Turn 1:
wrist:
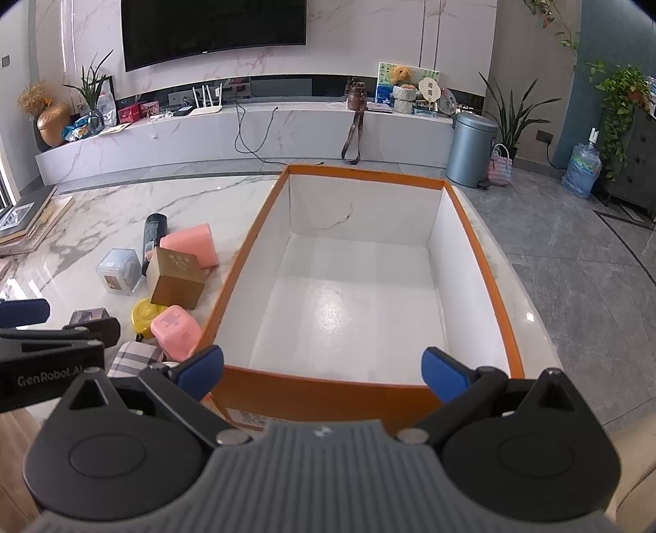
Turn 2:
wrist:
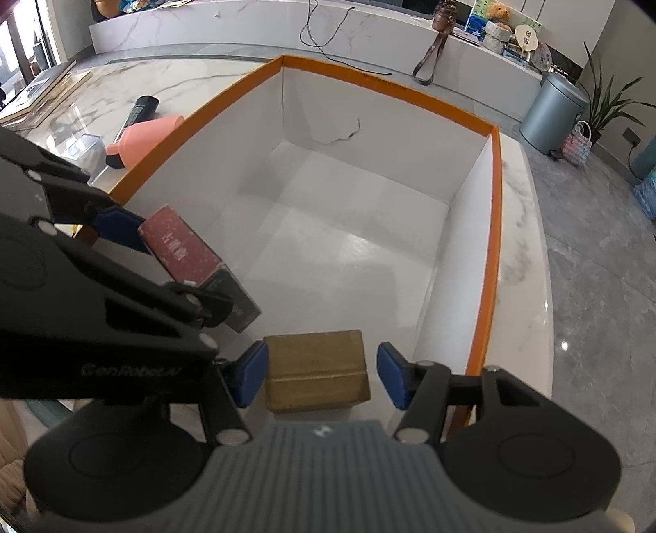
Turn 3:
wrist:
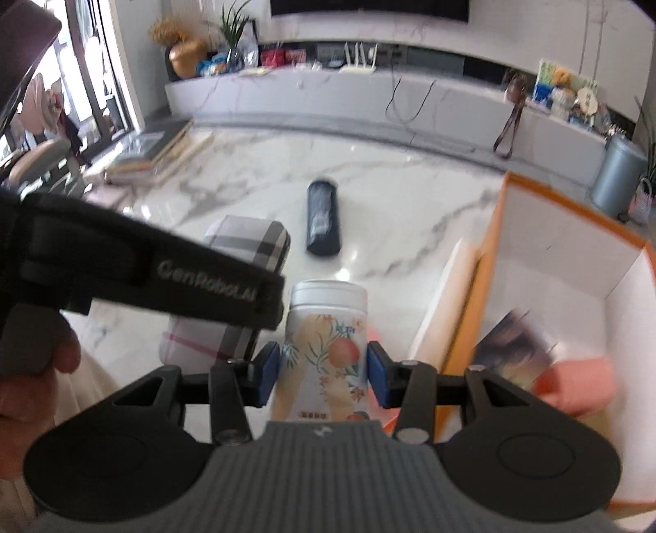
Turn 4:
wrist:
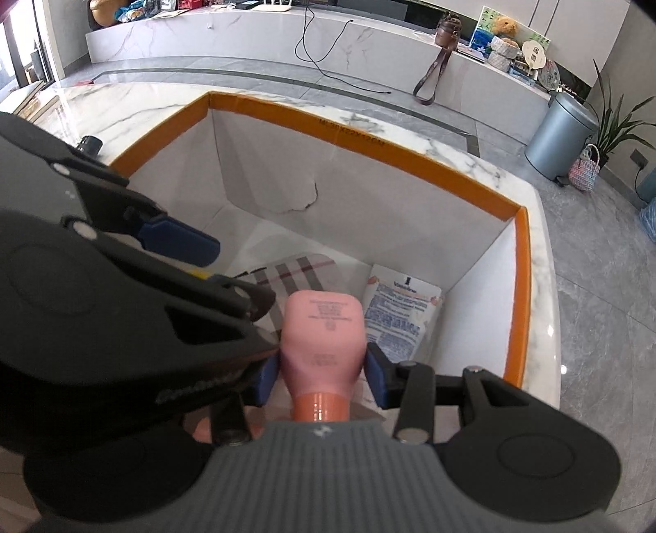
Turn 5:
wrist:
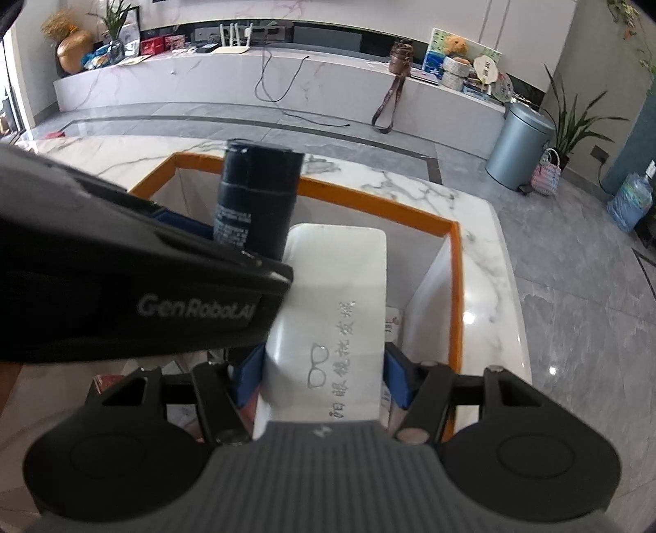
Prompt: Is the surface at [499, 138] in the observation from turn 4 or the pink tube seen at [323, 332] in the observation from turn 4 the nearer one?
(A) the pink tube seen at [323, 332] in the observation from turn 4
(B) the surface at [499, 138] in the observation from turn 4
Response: (A) the pink tube seen at [323, 332] in the observation from turn 4

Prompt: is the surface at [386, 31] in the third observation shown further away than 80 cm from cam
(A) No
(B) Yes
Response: (B) Yes

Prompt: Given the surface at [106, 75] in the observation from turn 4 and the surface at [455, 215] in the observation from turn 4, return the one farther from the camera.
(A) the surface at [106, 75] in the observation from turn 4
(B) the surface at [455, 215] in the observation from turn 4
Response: (A) the surface at [106, 75] in the observation from turn 4

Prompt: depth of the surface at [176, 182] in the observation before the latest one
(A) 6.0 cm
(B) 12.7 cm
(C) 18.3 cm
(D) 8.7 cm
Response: (C) 18.3 cm

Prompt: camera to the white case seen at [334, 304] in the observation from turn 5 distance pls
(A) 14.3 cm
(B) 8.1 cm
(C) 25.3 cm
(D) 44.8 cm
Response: (A) 14.3 cm

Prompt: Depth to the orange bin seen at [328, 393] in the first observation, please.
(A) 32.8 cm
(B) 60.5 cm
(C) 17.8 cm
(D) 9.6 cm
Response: (C) 17.8 cm

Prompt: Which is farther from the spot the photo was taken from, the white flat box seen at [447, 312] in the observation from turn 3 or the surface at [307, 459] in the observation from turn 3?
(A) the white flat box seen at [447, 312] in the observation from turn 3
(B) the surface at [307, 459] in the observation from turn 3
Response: (A) the white flat box seen at [447, 312] in the observation from turn 3

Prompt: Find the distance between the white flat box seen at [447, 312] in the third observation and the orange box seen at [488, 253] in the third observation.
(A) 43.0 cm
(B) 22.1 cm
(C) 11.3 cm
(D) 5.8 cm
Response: (D) 5.8 cm

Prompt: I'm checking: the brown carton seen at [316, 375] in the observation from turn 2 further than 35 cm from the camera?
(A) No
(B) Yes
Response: (A) No

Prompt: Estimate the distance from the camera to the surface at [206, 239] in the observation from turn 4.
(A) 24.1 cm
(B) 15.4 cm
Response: (B) 15.4 cm

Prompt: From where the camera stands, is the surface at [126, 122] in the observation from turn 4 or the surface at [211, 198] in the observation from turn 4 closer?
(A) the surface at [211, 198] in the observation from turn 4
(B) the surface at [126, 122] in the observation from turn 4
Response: (A) the surface at [211, 198] in the observation from turn 4

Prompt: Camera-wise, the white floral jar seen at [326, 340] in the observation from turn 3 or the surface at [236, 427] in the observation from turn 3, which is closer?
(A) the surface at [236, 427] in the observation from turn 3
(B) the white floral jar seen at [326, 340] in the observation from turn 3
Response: (A) the surface at [236, 427] in the observation from turn 3

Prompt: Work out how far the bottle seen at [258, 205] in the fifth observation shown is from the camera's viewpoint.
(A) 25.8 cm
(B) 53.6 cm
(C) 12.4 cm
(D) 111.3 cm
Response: (C) 12.4 cm

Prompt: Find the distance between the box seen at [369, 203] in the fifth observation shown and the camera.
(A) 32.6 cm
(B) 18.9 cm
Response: (B) 18.9 cm

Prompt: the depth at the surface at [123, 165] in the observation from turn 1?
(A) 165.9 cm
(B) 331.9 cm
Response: (A) 165.9 cm

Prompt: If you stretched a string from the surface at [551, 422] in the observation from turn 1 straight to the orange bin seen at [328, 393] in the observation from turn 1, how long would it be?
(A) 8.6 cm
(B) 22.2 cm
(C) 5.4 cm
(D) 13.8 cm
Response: (D) 13.8 cm

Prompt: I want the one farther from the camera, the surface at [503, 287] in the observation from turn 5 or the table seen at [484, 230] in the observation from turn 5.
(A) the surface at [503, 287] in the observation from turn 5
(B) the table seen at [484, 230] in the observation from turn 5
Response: (B) the table seen at [484, 230] in the observation from turn 5

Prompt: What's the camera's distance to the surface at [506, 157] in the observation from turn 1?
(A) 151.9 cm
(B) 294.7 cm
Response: (A) 151.9 cm

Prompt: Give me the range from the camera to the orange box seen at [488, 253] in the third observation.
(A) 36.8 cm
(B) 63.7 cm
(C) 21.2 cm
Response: (C) 21.2 cm

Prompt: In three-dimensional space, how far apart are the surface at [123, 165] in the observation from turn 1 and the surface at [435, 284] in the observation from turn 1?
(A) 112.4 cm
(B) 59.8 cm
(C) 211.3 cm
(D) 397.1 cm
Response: (C) 211.3 cm

